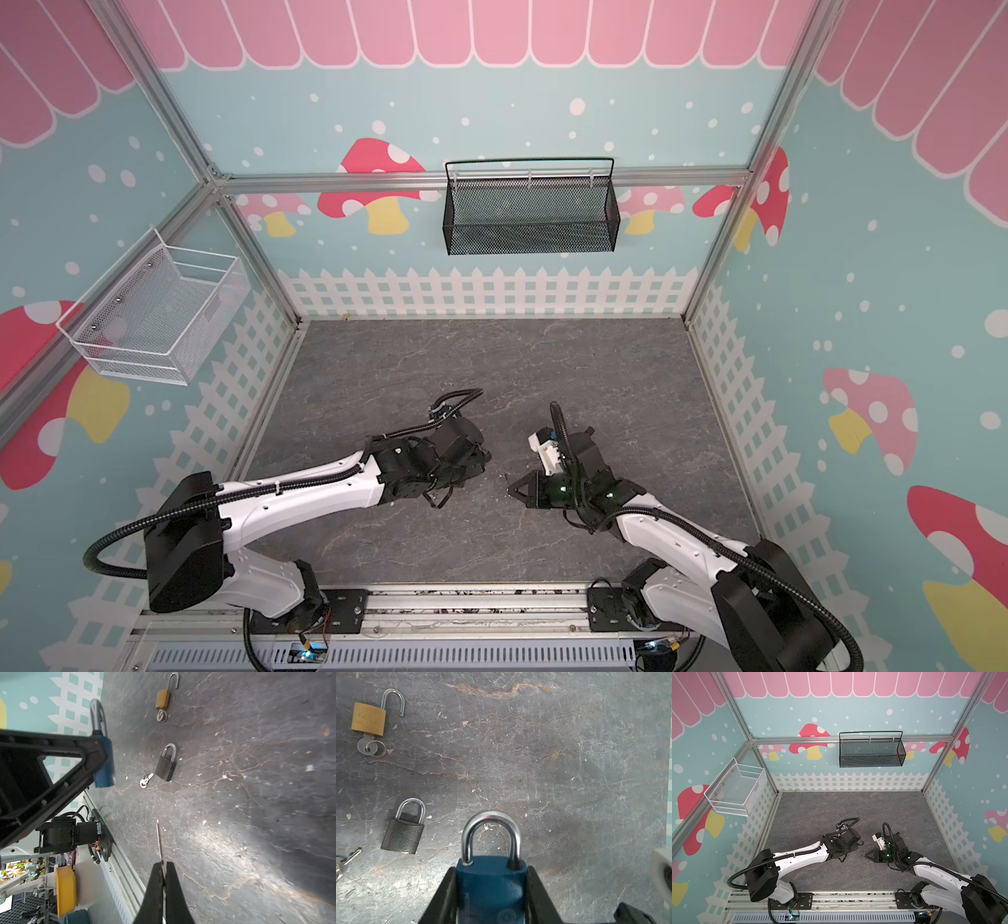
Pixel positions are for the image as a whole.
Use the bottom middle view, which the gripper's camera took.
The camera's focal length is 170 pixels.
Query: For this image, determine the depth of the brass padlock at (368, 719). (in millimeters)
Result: It's 155 millimeters away.
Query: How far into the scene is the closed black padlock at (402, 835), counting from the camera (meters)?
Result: Its depth is about 0.163 meters.
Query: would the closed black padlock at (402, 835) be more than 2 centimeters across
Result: Yep.
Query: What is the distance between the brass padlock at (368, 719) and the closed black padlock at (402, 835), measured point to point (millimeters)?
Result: roughly 108 millimeters
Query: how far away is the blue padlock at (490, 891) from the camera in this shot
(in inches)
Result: Estimated at 3.2 inches.
